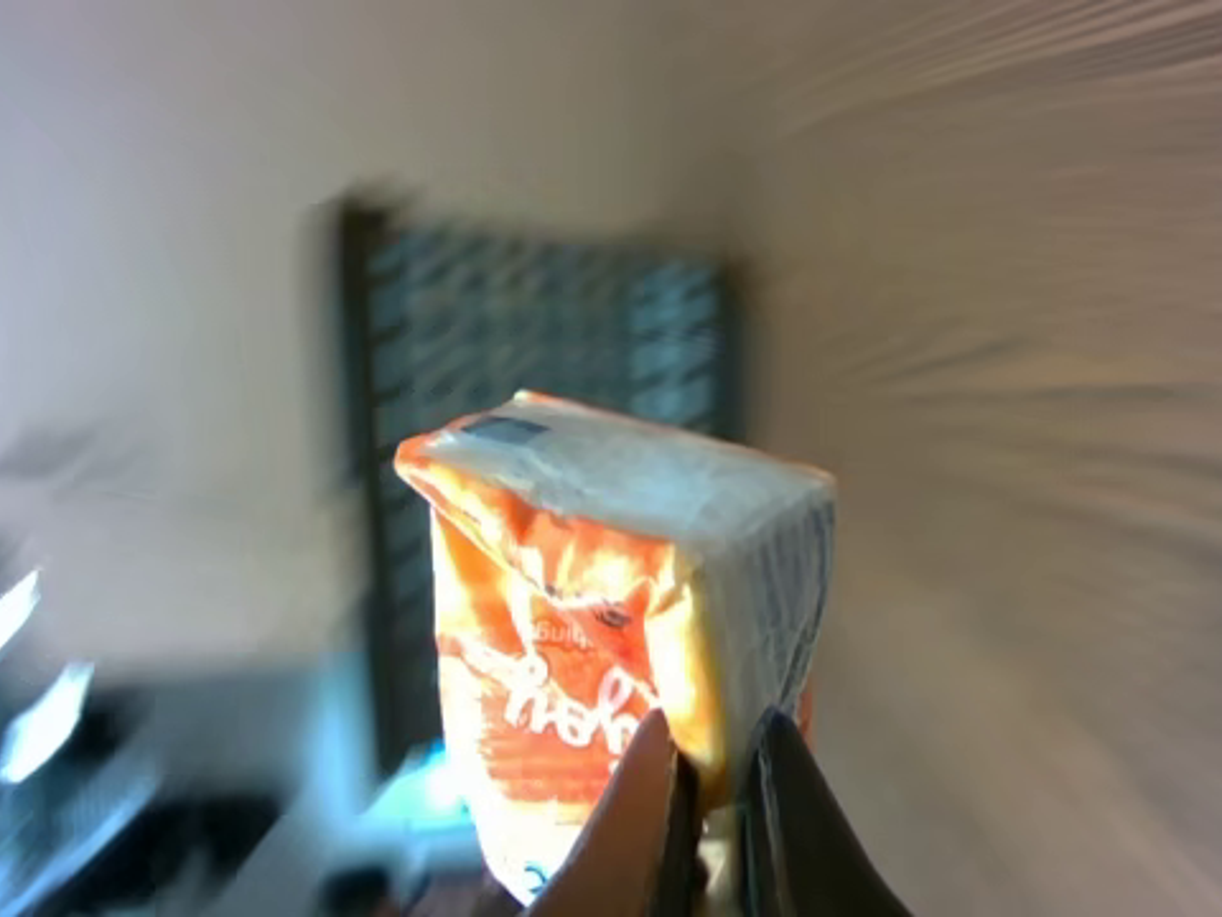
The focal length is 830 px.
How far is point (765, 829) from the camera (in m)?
0.075
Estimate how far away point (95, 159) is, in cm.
74.0
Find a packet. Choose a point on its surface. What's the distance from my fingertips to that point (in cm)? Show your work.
Where the fingertips would meet: pixel (716, 758), depth: about 9.5 cm
Packet: pixel (632, 538), depth: about 8.4 cm
Forward = object depth - fingertip depth = 8.4 - 9.5 = -1.1 cm
Right of the fingertips: about -0.8 cm
Down from the fingertips: about -2.6 cm
Distance = sqrt(forward^2 + right^2 + down^2) = sqrt((-1.1)^2 + (-0.8)^2 + (-2.6)^2) = 2.9 cm
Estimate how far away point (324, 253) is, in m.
0.489
